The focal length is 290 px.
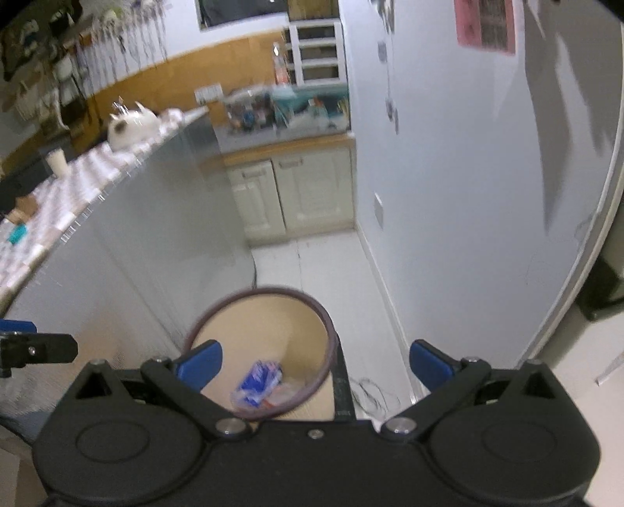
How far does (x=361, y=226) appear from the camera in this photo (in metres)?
1.339

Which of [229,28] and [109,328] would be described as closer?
[109,328]

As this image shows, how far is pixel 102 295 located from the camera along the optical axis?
0.337 metres

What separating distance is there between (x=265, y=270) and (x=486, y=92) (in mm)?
1163

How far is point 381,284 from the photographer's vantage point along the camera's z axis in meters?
1.100

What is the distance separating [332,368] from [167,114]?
86.1 cm

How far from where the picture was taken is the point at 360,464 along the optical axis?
45mm

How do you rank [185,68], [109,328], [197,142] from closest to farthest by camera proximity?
[109,328] → [197,142] → [185,68]

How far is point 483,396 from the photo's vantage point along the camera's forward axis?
7.3 centimetres

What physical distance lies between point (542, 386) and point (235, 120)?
1.472m

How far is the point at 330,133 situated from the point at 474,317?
3.272 ft

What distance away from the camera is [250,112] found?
1219 millimetres

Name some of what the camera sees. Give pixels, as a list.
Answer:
- black mat [343, 383]

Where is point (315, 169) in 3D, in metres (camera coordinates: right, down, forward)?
(-0.012, -0.444, 1.225)

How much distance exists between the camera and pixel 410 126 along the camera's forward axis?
57.8 centimetres

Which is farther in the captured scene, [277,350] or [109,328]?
[277,350]

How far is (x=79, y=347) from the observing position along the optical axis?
265 millimetres

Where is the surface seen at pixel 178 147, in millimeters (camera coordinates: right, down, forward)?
(-369, -324, 657)
